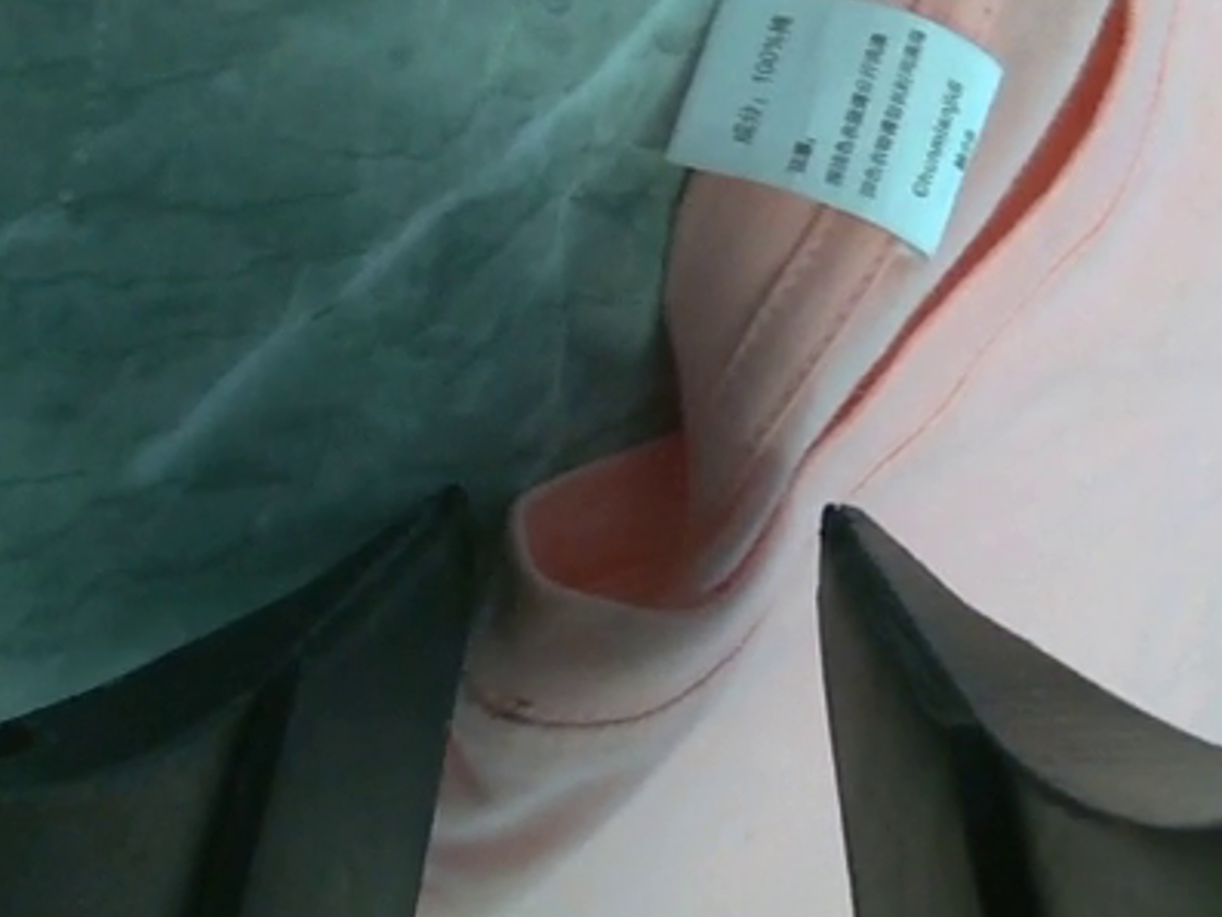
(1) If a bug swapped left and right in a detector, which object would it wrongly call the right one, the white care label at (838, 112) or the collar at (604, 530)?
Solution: the collar
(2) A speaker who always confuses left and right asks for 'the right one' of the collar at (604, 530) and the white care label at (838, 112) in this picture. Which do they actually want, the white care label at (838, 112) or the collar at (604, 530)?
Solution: the collar
